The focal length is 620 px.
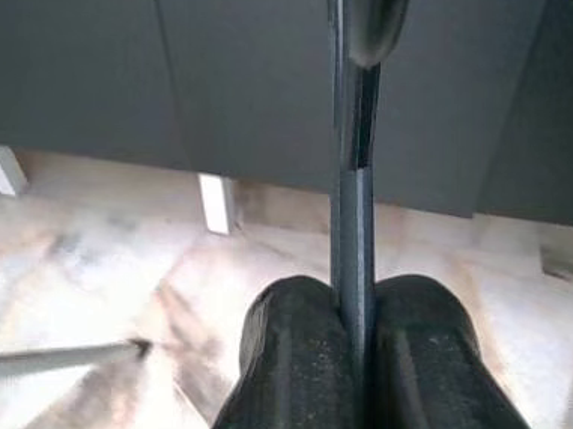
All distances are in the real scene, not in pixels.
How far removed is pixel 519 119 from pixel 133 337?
61.2 cm

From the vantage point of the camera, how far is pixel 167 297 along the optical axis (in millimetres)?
961

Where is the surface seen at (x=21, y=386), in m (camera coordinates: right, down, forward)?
(-0.377, 0.245, 0.869)

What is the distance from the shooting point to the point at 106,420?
83.0 centimetres

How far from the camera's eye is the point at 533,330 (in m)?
0.893

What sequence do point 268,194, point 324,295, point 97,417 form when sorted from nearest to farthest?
point 324,295, point 97,417, point 268,194

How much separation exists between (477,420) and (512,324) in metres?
0.911

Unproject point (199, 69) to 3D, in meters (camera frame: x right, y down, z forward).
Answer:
(-0.098, -0.162, 0.712)

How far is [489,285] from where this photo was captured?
0.948 meters

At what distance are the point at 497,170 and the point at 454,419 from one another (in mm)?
705

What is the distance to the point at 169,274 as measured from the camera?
98.8cm

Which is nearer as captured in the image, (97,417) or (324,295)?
(324,295)

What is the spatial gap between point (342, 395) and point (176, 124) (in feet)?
2.447

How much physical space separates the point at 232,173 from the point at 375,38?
76.2 centimetres

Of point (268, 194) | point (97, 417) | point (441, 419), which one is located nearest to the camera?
point (441, 419)

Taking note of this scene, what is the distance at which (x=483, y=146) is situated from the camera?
2.289 ft

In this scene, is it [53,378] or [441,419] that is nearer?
[441,419]

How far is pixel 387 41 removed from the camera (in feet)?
0.233

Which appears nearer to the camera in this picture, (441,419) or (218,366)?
(441,419)

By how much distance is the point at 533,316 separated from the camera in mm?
908

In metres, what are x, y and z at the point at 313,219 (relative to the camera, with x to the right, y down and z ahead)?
(0.046, 0.009, 1.054)

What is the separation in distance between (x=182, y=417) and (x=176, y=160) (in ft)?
1.148

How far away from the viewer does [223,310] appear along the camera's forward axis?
0.940 m
